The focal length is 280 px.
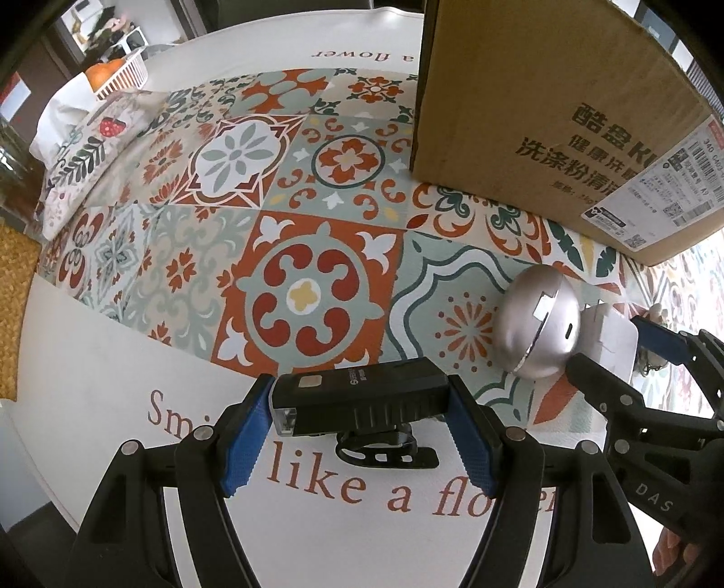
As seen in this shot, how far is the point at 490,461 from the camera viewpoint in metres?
0.061

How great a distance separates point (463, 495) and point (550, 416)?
6.9 centimetres

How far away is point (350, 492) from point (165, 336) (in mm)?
149

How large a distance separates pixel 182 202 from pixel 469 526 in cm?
29.9

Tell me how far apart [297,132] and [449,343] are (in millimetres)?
189

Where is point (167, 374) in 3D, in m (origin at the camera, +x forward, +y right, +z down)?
(0.145, -0.124, 0.043)

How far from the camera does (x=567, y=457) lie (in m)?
0.057

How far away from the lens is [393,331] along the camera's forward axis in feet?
0.476

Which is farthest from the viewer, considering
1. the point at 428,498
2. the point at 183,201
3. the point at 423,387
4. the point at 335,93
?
the point at 335,93

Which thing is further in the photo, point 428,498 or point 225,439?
point 428,498

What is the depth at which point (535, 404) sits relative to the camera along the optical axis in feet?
0.429

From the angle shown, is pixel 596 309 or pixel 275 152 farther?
pixel 275 152

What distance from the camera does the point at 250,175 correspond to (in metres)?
0.176

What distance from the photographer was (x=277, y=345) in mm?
146

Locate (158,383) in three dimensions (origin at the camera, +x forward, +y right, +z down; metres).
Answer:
(0.144, -0.132, 0.050)

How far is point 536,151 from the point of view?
103mm

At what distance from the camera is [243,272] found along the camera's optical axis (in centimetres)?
15.7

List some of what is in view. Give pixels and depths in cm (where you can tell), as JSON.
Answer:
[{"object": "black bike light", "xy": [362, 403], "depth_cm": 9.9}, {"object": "patterned pouch", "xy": [86, 154]}, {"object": "patterned tablecloth", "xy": [290, 226], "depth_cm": 16.3}]
